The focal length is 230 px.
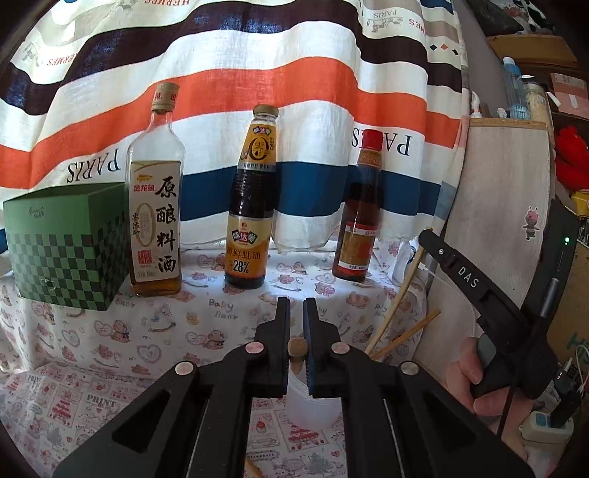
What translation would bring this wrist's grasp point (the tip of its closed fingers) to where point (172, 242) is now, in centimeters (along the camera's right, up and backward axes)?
(-14.0, 3.8, -10.7)

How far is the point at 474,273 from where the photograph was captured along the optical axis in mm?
103

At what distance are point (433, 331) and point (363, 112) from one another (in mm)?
430

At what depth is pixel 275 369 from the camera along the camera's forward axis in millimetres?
72

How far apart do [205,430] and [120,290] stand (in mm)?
272

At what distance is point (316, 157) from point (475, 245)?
1.013ft

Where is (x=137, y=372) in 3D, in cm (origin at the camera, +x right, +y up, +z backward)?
(-22.6, -18.4, -23.2)

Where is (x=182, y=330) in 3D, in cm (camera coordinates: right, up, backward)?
(-14.1, -10.8, -24.8)

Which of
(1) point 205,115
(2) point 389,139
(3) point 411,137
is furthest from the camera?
(2) point 389,139

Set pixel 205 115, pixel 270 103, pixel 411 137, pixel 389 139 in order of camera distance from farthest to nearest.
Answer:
pixel 389 139
pixel 411 137
pixel 270 103
pixel 205 115

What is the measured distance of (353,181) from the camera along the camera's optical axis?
13.58 inches

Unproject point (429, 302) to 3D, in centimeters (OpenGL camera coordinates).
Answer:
(27.4, -11.4, -38.5)

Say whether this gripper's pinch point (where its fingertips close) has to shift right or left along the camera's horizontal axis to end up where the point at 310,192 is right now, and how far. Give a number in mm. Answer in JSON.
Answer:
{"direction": "right", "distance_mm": 21}

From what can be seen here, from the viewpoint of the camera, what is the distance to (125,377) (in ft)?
0.74

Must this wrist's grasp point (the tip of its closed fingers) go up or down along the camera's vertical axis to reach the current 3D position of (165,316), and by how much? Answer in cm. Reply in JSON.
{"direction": "down", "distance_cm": 5.2}

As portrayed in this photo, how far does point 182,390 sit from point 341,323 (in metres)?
0.31

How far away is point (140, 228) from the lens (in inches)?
8.14

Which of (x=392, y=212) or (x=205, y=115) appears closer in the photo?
(x=205, y=115)

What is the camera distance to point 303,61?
20.9 cm

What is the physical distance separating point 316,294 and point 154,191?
24.9cm

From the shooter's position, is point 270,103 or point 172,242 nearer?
point 172,242

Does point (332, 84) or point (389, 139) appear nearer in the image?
point (332, 84)

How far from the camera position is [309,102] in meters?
0.23

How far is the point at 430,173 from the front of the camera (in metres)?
0.35

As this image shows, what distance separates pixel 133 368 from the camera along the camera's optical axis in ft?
0.75

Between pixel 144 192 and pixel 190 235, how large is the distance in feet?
0.37

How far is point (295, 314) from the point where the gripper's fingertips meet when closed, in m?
0.17
